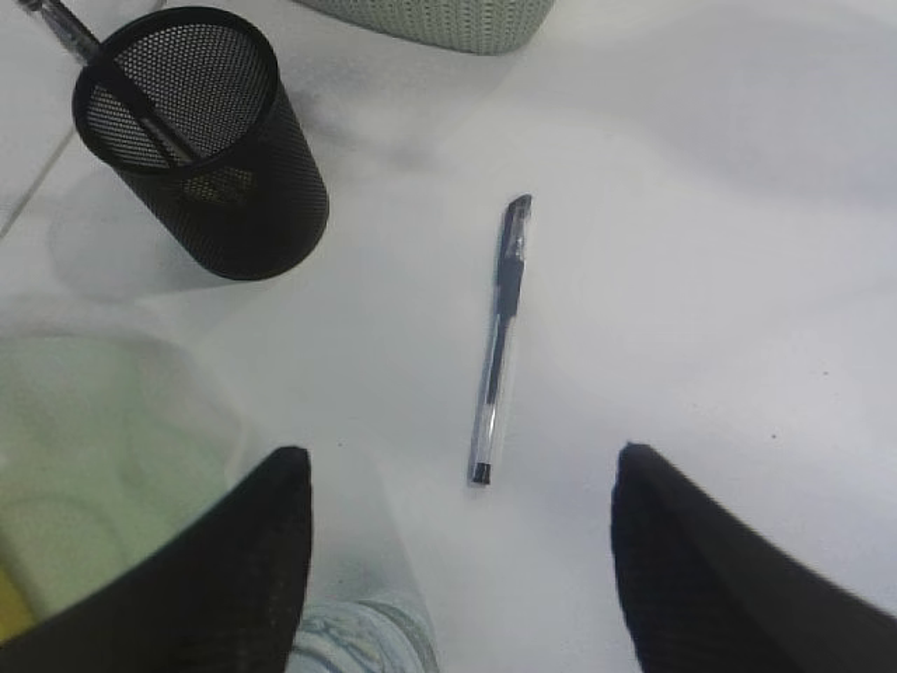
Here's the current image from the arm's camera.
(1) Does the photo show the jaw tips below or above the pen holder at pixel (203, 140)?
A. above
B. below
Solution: B
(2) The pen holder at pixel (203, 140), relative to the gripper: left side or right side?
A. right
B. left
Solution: B
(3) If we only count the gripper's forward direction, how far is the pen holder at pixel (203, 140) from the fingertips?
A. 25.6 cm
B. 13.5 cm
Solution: A
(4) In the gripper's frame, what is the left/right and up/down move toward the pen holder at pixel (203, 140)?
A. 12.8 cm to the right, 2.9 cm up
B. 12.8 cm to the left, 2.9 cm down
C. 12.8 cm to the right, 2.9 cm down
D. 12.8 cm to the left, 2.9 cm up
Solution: D
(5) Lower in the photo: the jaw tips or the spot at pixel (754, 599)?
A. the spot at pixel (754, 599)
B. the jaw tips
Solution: A
